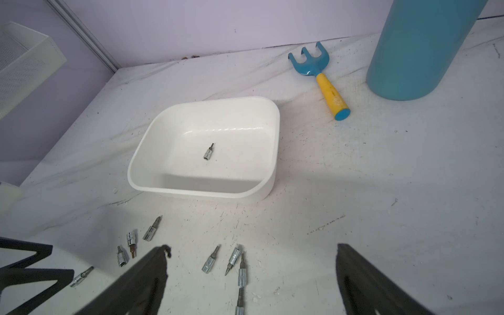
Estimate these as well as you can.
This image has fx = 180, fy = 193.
To place the yellow handle at the white storage box near x=237, y=124, which direction across the image would it travel, left or right? -> left
Toward the blue vase: does the white storage box near x=237, y=124 go closer to the camera or farther from the camera? -> closer
Getting the white storage box near x=237, y=124 to the blue vase means moving it which way on screen, right or left? -> right
